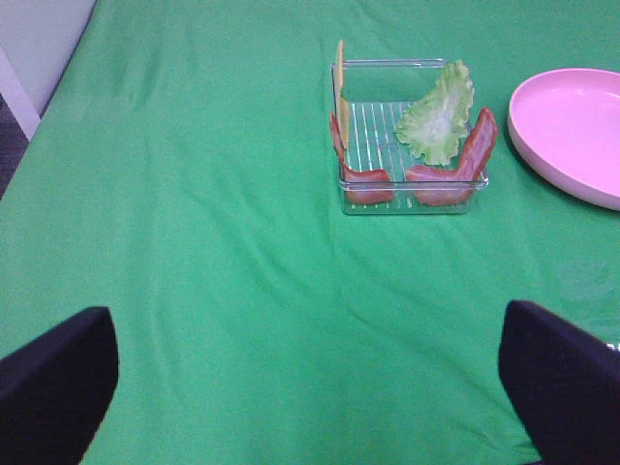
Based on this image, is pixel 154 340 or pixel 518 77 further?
pixel 518 77

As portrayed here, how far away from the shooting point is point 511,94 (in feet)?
1.91

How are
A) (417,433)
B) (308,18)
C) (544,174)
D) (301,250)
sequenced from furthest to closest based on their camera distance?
(308,18) → (544,174) → (301,250) → (417,433)

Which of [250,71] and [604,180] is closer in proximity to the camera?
[604,180]

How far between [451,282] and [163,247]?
25.8 centimetres

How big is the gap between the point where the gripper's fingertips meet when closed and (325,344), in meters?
0.27

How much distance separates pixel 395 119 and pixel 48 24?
0.43m

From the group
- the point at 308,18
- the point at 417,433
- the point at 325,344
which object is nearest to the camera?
the point at 417,433

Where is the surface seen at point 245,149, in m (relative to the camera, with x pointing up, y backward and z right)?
(0.067, -0.518, -0.068)

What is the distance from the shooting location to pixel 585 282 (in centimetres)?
41.5

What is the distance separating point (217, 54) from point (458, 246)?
0.40 m

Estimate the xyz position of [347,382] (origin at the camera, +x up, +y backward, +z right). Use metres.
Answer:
(-0.128, -0.359, 0.029)

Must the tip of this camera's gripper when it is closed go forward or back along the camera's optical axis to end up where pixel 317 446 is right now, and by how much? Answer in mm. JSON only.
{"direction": "forward", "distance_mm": 211}

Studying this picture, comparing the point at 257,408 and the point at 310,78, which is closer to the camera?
the point at 257,408

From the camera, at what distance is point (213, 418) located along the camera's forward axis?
34.2cm

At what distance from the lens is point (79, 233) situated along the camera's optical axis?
44.4 cm

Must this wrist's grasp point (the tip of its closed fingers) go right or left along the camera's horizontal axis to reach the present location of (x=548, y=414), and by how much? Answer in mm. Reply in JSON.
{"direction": "right", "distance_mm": 51}

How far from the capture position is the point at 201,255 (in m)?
0.43

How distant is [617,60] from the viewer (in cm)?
62.8

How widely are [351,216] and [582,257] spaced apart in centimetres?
20.9

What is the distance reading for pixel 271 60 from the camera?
62.5 centimetres

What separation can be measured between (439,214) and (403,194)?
42 mm

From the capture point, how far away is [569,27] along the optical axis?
680mm

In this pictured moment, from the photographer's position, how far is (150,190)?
47.9 centimetres

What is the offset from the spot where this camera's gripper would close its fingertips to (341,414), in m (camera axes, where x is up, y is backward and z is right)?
(-0.114, -0.224, 0.024)

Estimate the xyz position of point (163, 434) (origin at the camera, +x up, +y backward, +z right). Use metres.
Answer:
(-0.155, -0.335, -0.101)

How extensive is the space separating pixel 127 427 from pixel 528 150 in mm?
431
